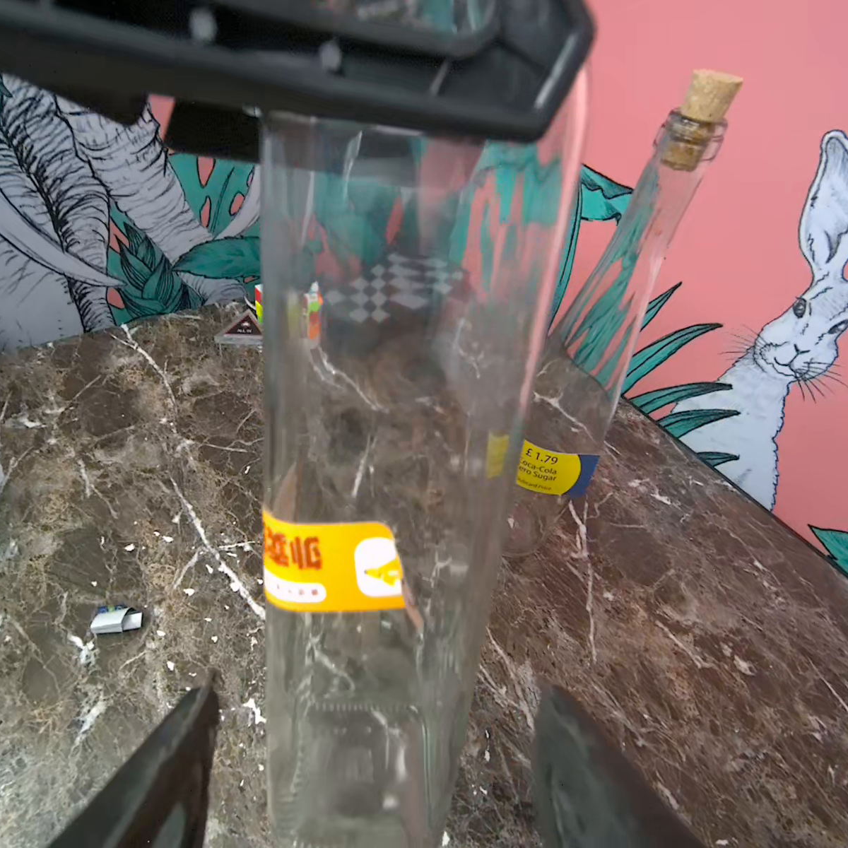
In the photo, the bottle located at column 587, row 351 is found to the right of the gripper.
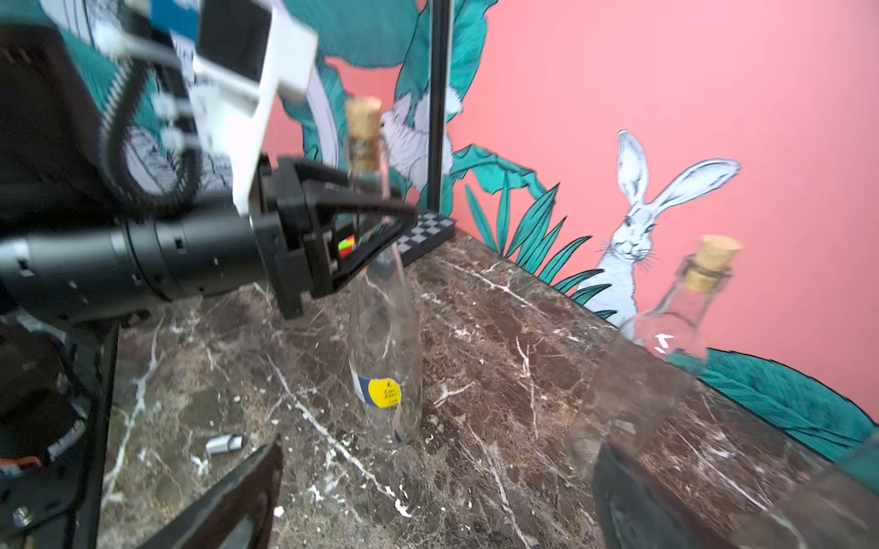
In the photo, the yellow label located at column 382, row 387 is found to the left of the gripper.
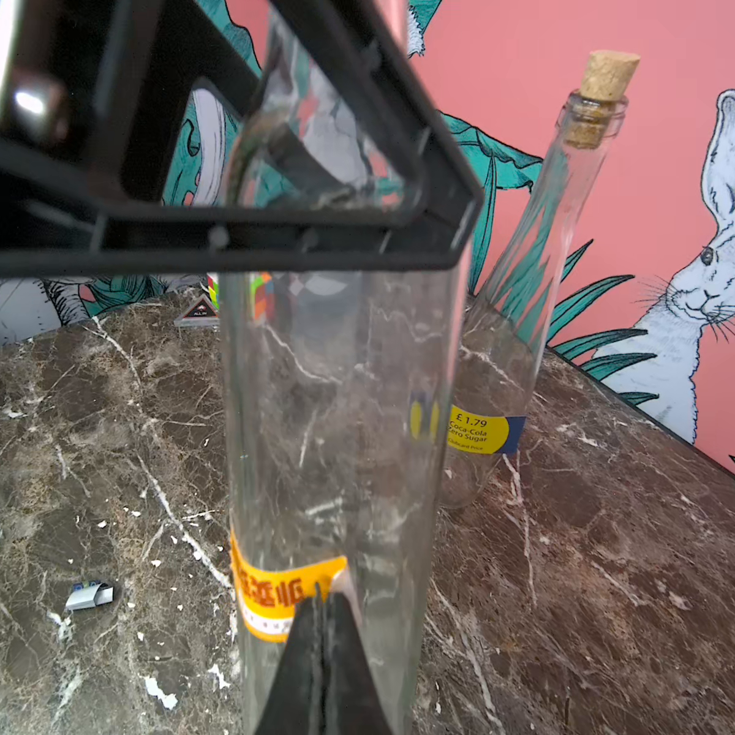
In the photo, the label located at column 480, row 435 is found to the right of the gripper.
